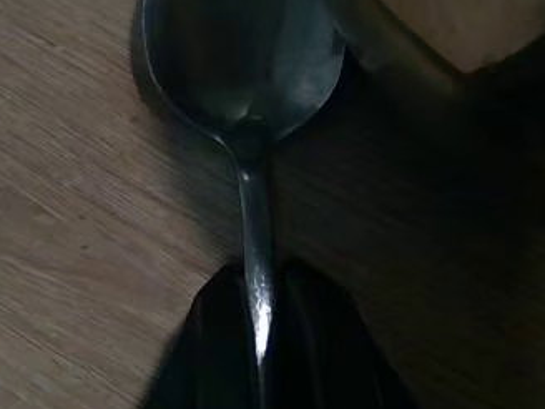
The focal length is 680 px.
### How far off is the metal spoon located at (x=240, y=22) from the point at (x=72, y=102), in centimeters? Answer in a sentence.
The straight-line distance between the point at (x=72, y=102) and the metal spoon located at (x=240, y=22) is 3.2 cm.

### How far is the metal spoon located at (x=240, y=22) from me, looking through this camera, in centimeters? Answer in a sentence.
The metal spoon located at (x=240, y=22) lies at roughly 11.2 cm from the camera.

### Could you tell me how far apart the point at (x=140, y=376) and the point at (x=150, y=132) really are, in centimeters? Answer in a sentence.
Measured in 3D, the distance from the point at (x=140, y=376) to the point at (x=150, y=132) is 4.0 cm.

### the depth at the point at (x=90, y=305), in centimeters? Answer in a sentence.
The camera depth at the point at (x=90, y=305) is 10.3 cm.

### Nearer to camera: the point at (x=231, y=321), or the point at (x=303, y=112)? Answer in a sentence.
Between the point at (x=231, y=321) and the point at (x=303, y=112), the one that comes first in depth is the point at (x=231, y=321).

### From where this photo was taken, how far away is the point at (x=150, y=132), in centimeters? Answer in a sentence.
Relative to the camera, the point at (x=150, y=132) sits at a depth of 11.4 cm.

